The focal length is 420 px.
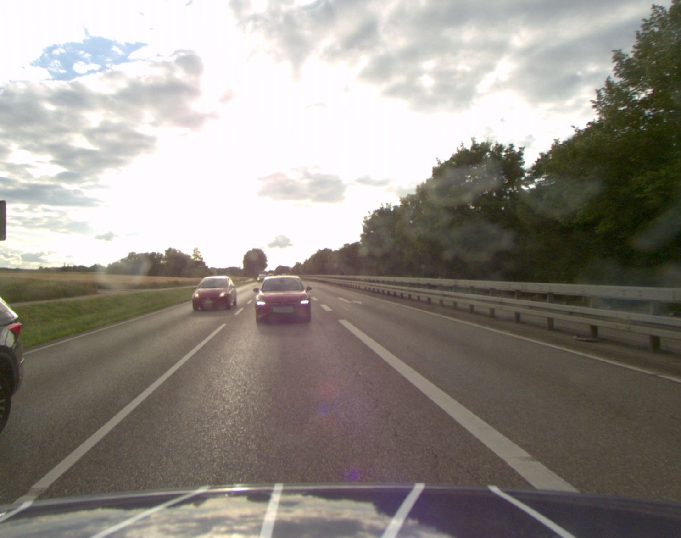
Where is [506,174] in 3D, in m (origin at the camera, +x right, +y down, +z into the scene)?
(14.19, -8.28, 39.64)

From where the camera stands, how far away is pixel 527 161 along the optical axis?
133 feet

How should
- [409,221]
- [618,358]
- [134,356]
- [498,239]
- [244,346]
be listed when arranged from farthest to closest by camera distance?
[409,221] → [498,239] → [244,346] → [134,356] → [618,358]

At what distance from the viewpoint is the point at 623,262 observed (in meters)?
25.9

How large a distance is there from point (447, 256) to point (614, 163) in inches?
967

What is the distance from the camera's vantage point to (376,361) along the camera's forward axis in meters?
7.74

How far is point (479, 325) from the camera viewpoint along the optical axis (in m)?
12.0

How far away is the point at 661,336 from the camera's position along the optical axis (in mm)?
7079

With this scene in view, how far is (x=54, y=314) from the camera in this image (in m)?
16.2

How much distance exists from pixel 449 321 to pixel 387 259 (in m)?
61.4

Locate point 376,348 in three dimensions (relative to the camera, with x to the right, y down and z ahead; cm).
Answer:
(69, 168, 894)

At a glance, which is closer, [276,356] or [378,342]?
[276,356]

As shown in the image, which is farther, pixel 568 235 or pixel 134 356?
pixel 568 235

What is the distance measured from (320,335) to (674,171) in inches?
644

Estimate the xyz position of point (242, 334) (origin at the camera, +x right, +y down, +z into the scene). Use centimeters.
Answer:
(-275, 180, 1112)

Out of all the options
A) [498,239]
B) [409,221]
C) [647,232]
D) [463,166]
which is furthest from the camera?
[409,221]

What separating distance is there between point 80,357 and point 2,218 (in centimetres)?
427

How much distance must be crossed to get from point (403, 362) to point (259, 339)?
13.3ft

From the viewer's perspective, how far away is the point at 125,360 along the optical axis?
7.85 m

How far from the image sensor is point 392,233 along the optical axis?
67.6m

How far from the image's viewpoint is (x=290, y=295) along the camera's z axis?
12974 mm

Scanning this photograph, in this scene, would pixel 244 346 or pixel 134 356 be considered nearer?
pixel 134 356

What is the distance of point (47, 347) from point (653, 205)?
984 inches
